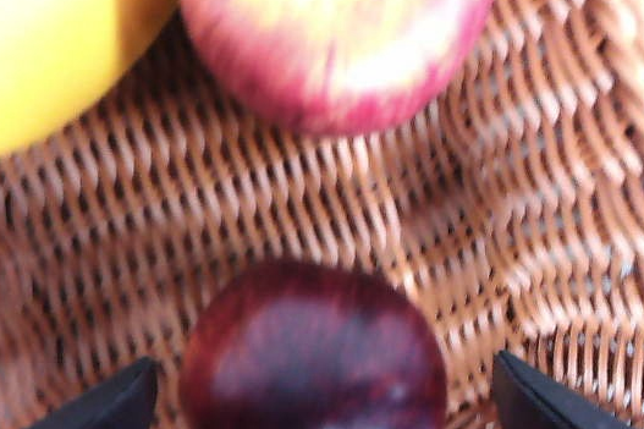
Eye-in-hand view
The gap from the gripper tips to the basket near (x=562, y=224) is around 7.5 cm.
By my estimate, the plum is 10.5 cm from the camera.
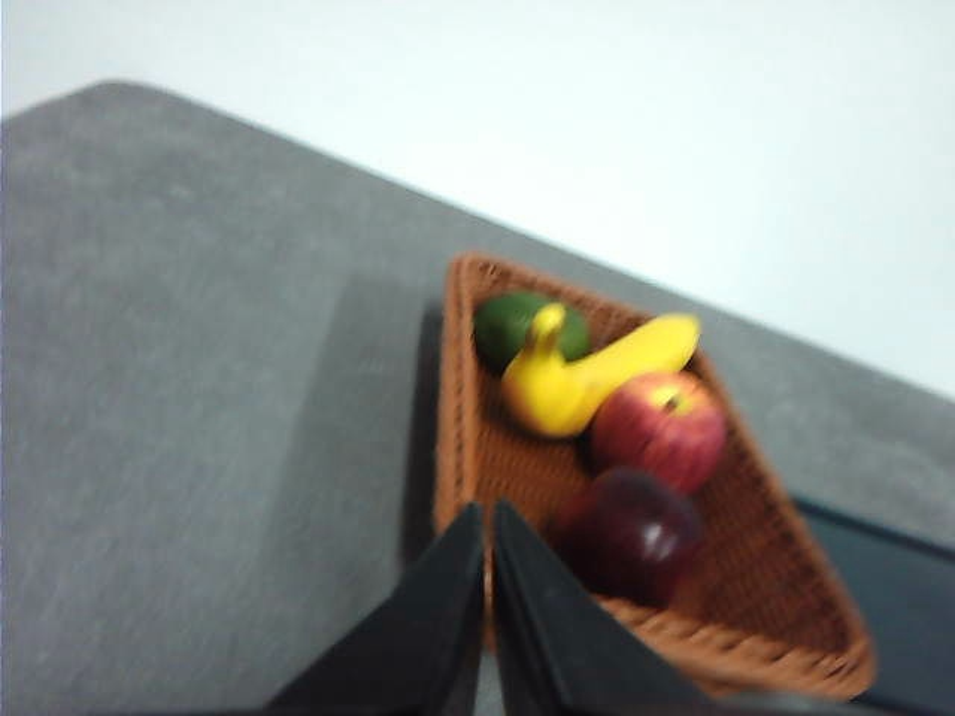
The gap from the gripper tips to the brown wicker basket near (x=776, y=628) is around 25.0 cm.
By my estimate, the plum is 28.6 cm from the camera.
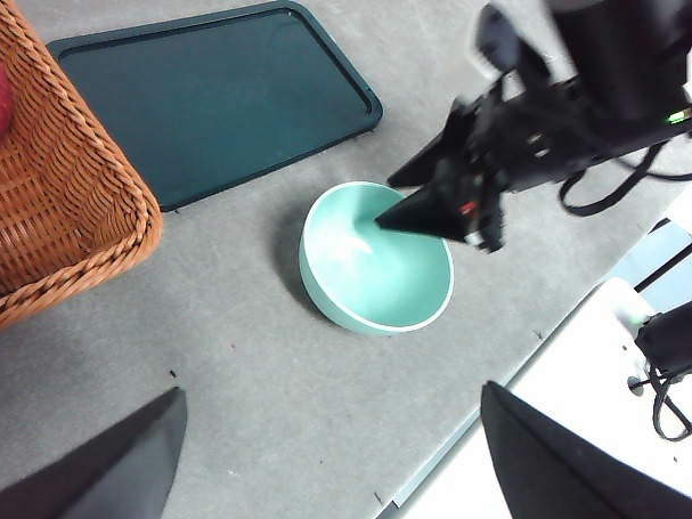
The gap from the gripper tips to the black tray near (x=214, y=96) is around 38.1 cm.
By my estimate, the bowl near (x=356, y=275) is 42.4 cm from the camera.
